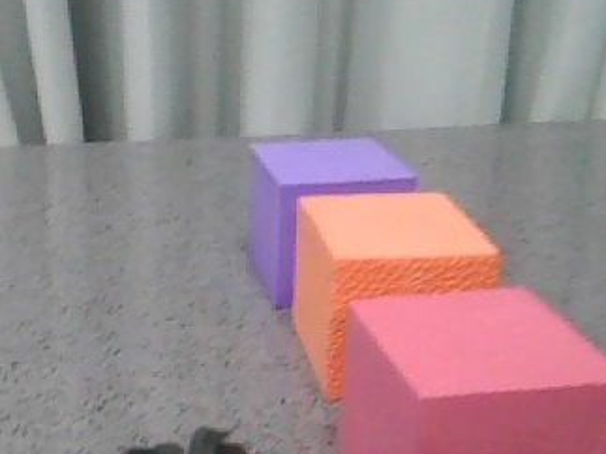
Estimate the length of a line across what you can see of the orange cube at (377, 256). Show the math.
True size ≈ 7.8 cm
Edges: (292, 317), (453, 203)
Apparent size = sqrt((453 - 292)^2 + (317 - 203)^2) = 197 px
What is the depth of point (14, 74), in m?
0.647
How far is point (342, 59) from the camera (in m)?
0.689
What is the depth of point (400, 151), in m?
0.622
